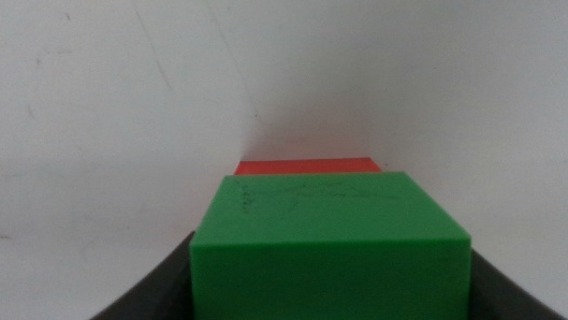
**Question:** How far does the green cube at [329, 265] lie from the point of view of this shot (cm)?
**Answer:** It's about 9.8 cm away.

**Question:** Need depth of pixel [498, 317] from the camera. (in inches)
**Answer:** That's 3.2 in.

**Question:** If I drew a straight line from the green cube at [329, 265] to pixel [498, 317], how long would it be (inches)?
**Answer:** I'd say 1.2 in.

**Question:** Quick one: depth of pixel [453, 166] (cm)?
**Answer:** The camera is 17.9 cm from pixel [453, 166].

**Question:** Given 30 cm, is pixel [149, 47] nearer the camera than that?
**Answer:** Yes

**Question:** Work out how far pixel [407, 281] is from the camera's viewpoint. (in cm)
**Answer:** Looks like 9.8 cm.

